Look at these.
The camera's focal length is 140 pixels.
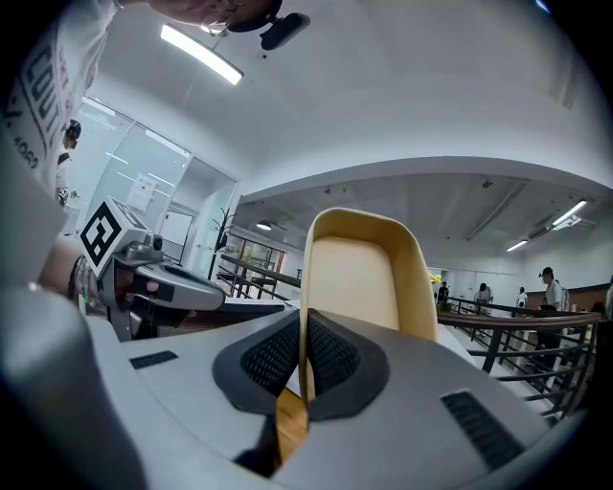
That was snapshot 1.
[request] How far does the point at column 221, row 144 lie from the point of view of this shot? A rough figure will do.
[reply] 7 feet
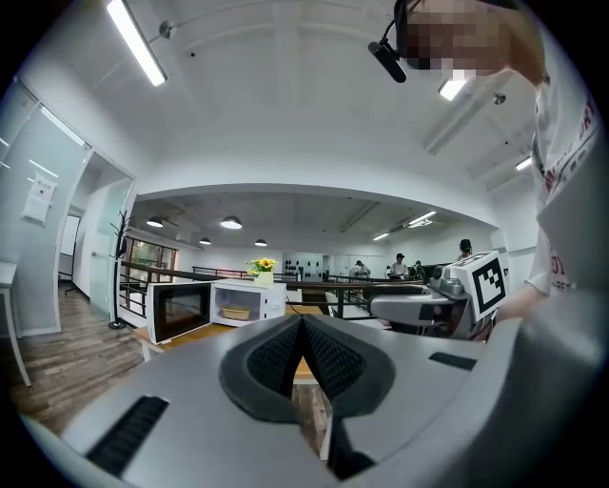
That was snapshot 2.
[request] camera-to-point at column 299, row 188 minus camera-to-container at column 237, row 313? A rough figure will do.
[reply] 3 feet
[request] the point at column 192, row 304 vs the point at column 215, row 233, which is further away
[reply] the point at column 215, row 233
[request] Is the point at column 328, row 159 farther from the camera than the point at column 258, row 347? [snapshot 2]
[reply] yes
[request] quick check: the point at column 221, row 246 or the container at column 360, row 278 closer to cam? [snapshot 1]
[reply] the container at column 360, row 278
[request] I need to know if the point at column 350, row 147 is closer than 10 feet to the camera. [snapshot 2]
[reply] yes
